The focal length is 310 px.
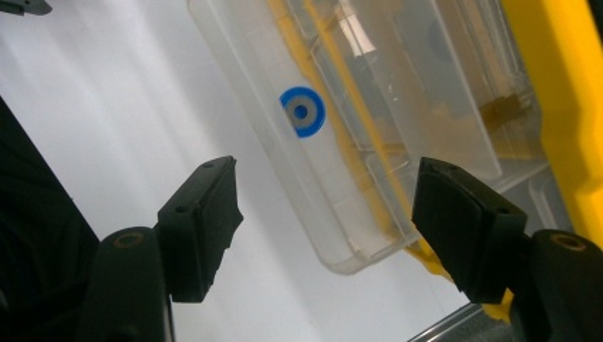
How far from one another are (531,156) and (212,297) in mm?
388

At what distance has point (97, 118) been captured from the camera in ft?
1.189

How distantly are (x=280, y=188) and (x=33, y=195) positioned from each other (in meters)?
0.341

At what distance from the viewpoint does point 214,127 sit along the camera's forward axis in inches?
15.17

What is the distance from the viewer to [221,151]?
390 millimetres

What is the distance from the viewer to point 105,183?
371mm

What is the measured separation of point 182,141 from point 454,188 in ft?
1.157

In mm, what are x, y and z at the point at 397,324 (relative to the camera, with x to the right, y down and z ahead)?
(142, 226, 453)

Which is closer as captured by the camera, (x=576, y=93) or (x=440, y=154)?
(x=576, y=93)

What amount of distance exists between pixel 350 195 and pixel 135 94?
0.297m

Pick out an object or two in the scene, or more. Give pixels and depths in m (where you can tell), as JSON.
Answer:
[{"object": "drawer", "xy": [342, 177], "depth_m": 0.416}, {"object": "disc", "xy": [303, 111]}]

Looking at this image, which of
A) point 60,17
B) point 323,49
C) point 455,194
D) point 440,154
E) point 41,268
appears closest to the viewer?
point 455,194

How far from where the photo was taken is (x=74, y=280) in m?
0.442

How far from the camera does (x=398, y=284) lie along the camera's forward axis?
446mm

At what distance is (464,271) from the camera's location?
0.082 meters

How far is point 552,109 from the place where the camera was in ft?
0.364

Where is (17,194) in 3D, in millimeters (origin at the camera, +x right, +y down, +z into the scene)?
(-380, 32, 412)

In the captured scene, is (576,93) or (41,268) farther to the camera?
(41,268)
